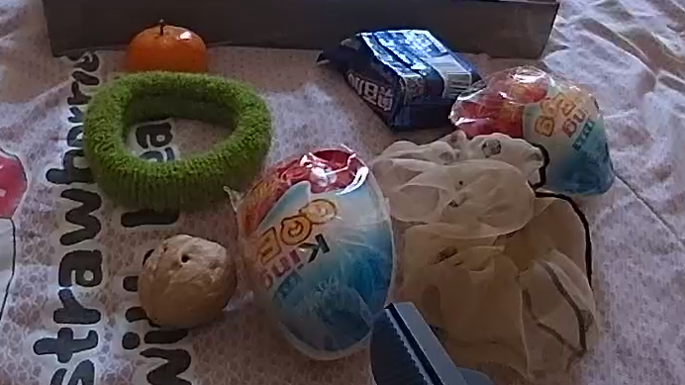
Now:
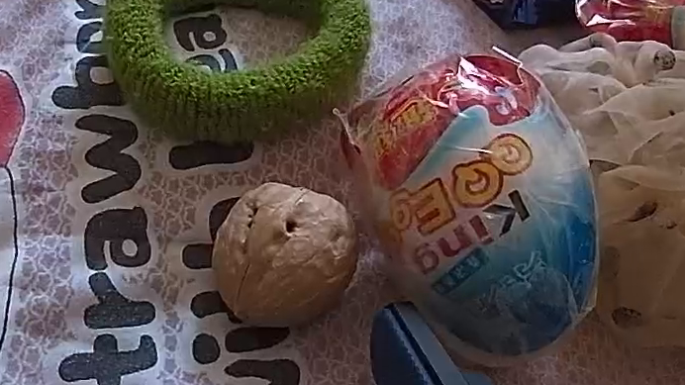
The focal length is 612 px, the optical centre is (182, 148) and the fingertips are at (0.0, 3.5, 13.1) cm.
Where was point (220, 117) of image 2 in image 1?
[152, 192]
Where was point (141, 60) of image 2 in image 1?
[103, 153]
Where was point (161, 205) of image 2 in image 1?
[112, 249]
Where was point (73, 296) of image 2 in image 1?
[47, 302]
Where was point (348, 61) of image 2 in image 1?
[246, 156]
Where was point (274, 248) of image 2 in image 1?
[172, 272]
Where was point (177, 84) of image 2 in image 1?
[125, 169]
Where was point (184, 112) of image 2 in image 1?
[129, 188]
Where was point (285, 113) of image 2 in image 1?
[197, 191]
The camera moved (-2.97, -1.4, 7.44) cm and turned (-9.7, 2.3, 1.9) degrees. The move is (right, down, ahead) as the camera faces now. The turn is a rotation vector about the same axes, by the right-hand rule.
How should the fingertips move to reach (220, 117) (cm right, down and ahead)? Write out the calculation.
Match in image 1: (152, 192)
Lens distortion: small
With the camera's turn undone = (152, 192) rotated by (9.7, -2.3, -1.9) degrees = (127, 89)
Disparity in x = 127 - 220 = -93 px
Pixels from centre = 127 - 182 = -55 px
Depth = (focal length · move right - pixels from centre · move ahead) / disparity = (612 · (-2.97) - (-55) · 7.44) / (-93) = (-1817.64 - (-409.2)) / (-93) = -1408.44 / (-93) = 15.1 cm
Right of the camera = (x - centre x) · depth / focal length = (220 - 182) · 15.1 / 612 = 0.9 cm
Down from the camera = (y - centre y) · depth / focal length = (117 - 148) · 15.1 / 612 = -0.8 cm
From the fingertips = (right, down, depth) - fingertips = (0.9, -0.8, 15.1) - (0.0, 3.5, 13.1) = (0.9, -4.3, 2.0) cm
Is that point where the fingertips would close? no
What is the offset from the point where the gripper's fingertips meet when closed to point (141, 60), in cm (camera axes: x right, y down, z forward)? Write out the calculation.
Match in image 1: (103, 153)
Lens distortion: small
With the camera's turn undone = (103, 153) rotated by (9.7, -2.3, -1.9) degrees = (75, 51)
Disparity in x = 75 - 141 = -66 px
Pixels from centre = 75 - 182 = -107 px
Depth = (focal length · move right - pixels from centre · move ahead) / disparity = (612 · (-2.97) - (-107) · 7.44) / (-66) = (-1817.64 - (-796.08)) / (-66) = -1021.56 / (-66) = 15.5 cm
Right of the camera = (x - centre x) · depth / focal length = (141 - 182) · 15.5 / 612 = -1.0 cm
Down from the camera = (y - centre y) · depth / focal length = (60 - 148) · 15.5 / 612 = -2.2 cm
From the fingertips = (right, down, depth) - fingertips = (-1.0, -2.2, 15.5) - (0.0, 3.5, 13.1) = (-1.0, -5.7, 2.4) cm
Is that point where the fingertips would close? no
